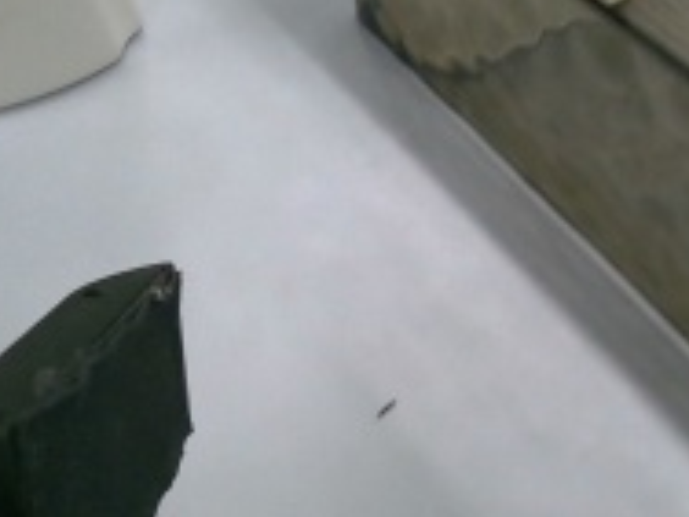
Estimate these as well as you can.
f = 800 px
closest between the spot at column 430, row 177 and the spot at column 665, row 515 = spot at column 665, row 515
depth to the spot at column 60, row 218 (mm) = 245
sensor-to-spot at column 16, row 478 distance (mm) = 66
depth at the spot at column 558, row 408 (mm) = 198
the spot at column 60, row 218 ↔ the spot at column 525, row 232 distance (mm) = 137
